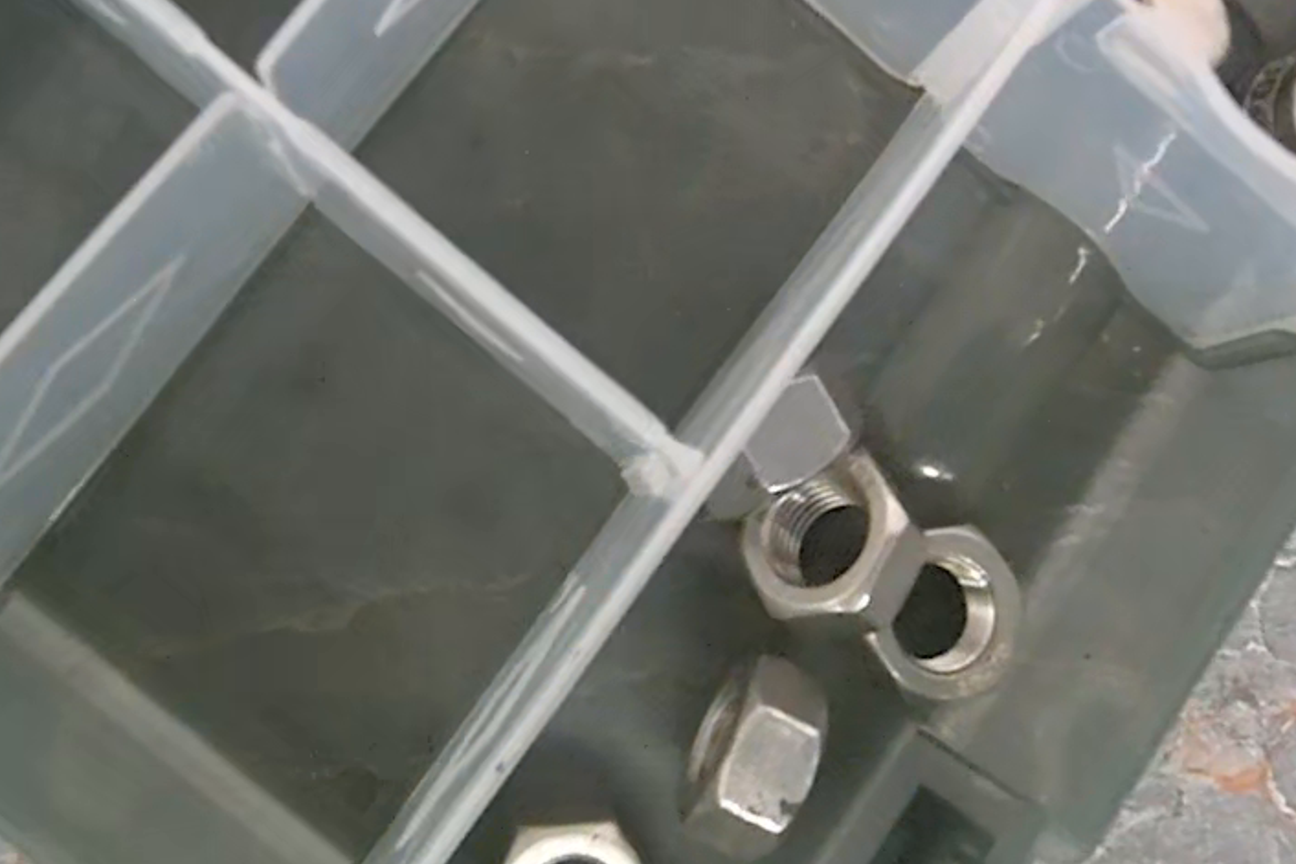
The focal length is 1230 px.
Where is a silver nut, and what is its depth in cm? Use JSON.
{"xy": [751, 767], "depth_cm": 17.3}
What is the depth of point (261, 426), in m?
0.183
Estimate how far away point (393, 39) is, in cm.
16.2
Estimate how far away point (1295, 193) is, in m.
0.152
